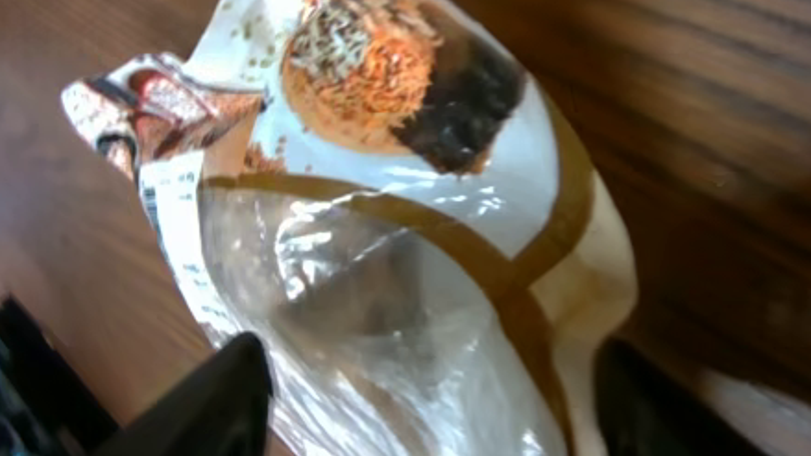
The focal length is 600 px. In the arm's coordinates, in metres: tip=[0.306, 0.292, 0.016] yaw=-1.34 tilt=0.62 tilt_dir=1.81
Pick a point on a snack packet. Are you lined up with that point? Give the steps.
Snack packet: pixel (351, 156)
Spot straight below the gripper: (446, 367)
Gap right in the image ~ -0.019 m
Gap up in the image ~ 0.031 m
Image right, in the arm's axes = (cos(yaw), sin(yaw)) = (cos(-1.34), sin(-1.34)) = (0.229, -0.973)
Image up, in the arm's axes = (-sin(yaw), cos(yaw)) = (0.973, 0.229)
Move = gap right * image right + gap up * image up = -0.019 * (0.229, -0.973) + 0.031 * (0.973, 0.229) = (0.026, 0.026) m
Goal = tip + move = (0.306, 0.292) + (0.026, 0.026) = (0.332, 0.318) m
Length of the move = sqrt(0.026**2 + 0.026**2) = 0.037 m
Lined up (within 0.02 m)? 0.037 >= 0.02, so no
